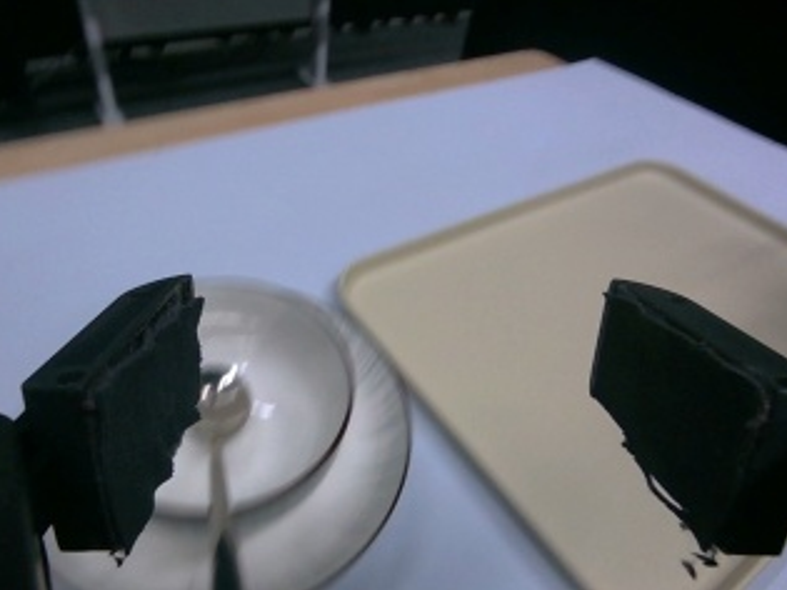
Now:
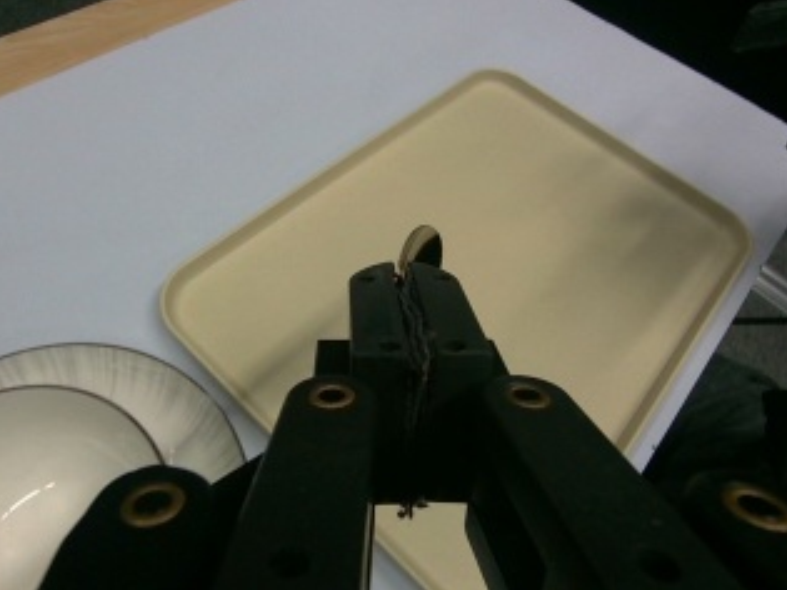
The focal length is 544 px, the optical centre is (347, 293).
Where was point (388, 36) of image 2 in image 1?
[554, 132]
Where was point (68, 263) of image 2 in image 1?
[264, 246]
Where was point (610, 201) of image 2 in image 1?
[786, 284]
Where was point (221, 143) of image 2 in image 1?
[400, 185]
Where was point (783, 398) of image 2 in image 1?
out of view
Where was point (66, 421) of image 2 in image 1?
[268, 318]
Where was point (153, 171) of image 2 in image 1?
[342, 195]
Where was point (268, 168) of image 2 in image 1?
[440, 208]
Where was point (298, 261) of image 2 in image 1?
[462, 278]
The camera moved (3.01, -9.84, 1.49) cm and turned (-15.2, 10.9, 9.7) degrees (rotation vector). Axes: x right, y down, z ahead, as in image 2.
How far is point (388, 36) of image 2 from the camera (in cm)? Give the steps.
In image 1: (554, 132)
Lens distortion: small
Corrected for the turn = (554, 132) rotated by (15.2, -10.9, -9.7) degrees = (416, -57)
Parallax in y = -57 - 36 = -93 px
Pixels from centre = -57 - 293 = -350 px
Depth = (focal length * move down - pixels from centre * move ahead) / parallax = (544 * (-9.84) - (-350) * 1.49) / (-93) = (-5352.96 - (-521.5)) / (-93) = -4831.46 / (-93) = 52.0 cm
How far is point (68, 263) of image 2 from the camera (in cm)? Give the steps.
In image 1: (264, 246)
Lens distortion: small
Corrected for the turn = (264, 246) rotated by (15.2, -10.9, -9.7) degrees = (124, 113)
Parallax in y = 113 - 263 = -150 px
Pixels from centre = 113 - 293 = -180 px
Depth = (focal length * move down - pixels from centre * move ahead) / parallax = (544 * (-9.84) - (-180) * 1.49) / (-150) = (-5352.96 - (-268.2)) / (-150) = -5084.76 / (-150) = 33.9 cm
